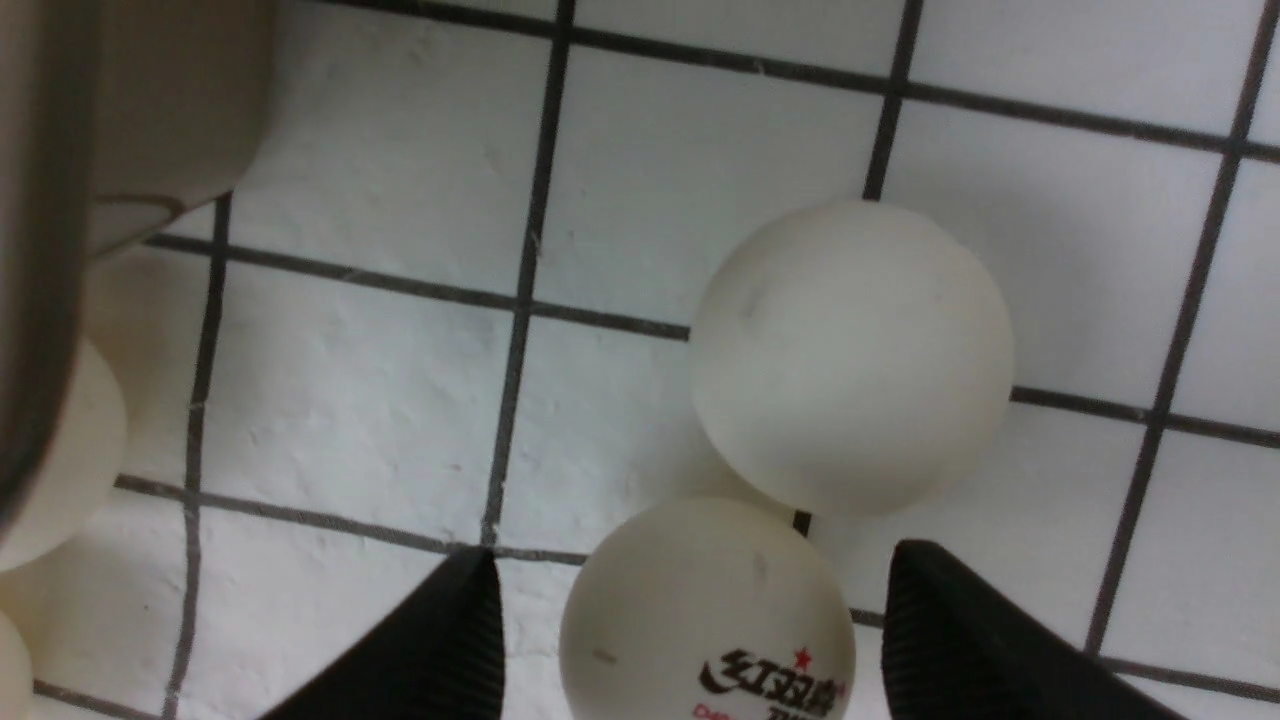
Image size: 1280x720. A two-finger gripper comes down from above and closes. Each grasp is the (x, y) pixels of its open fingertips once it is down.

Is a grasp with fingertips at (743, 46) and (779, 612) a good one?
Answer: Yes

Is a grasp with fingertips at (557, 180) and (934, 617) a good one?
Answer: Yes

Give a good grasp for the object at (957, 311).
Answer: [[668, 485], [1001, 186]]

